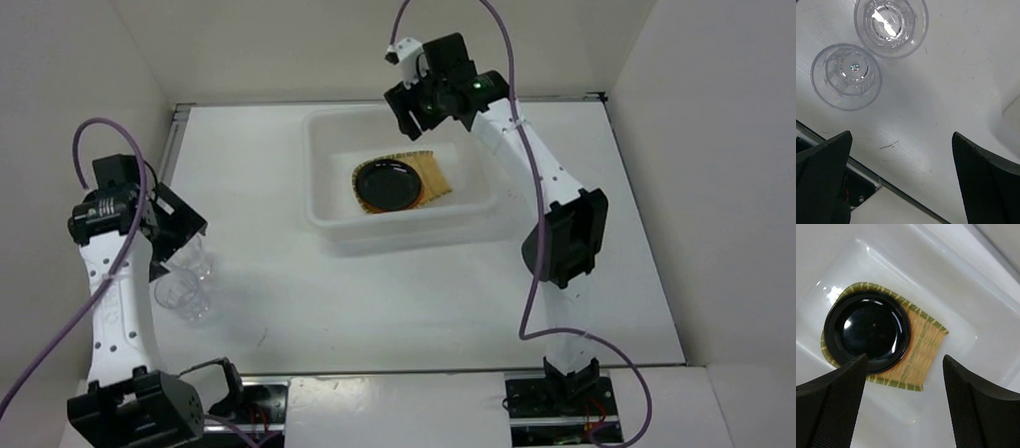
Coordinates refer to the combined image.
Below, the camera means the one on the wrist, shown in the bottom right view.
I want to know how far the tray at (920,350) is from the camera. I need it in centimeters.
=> 35.0cm
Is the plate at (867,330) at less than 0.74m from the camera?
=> yes
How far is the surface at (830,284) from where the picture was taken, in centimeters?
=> 35.9cm
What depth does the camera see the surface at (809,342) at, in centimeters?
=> 35.8cm
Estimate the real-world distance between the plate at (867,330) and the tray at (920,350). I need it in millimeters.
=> 105mm
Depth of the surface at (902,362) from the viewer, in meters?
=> 0.348m
